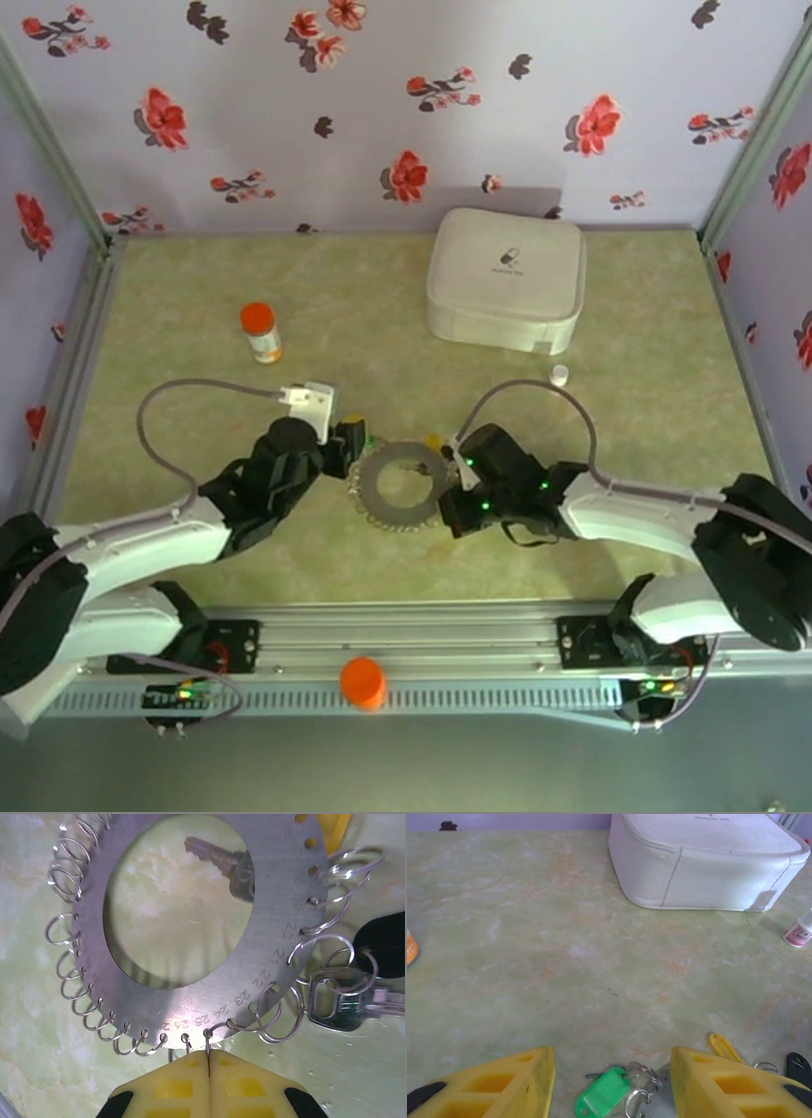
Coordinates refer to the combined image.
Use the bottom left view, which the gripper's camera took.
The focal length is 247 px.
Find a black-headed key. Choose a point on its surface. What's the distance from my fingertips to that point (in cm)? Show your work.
Where the fingertips would meet: at (208, 1062), depth ~ 9.3 cm
Black-headed key: at (383, 950), depth ~ 8.8 cm
Forward = object depth - fingertip depth = 8.8 - 9.3 = -0.5 cm
Right of the fingertips ~ 6.3 cm
Down from the fingertips ~ -4.2 cm
Distance = sqrt(forward**2 + right**2 + down**2) = sqrt((-0.5)**2 + 6.3**2 + (-4.2)**2) = 7.6 cm
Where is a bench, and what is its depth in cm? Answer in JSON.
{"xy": [38, 1055], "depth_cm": 16.6}
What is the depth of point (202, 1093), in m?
0.062
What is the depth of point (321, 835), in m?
0.092
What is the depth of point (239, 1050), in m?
0.111
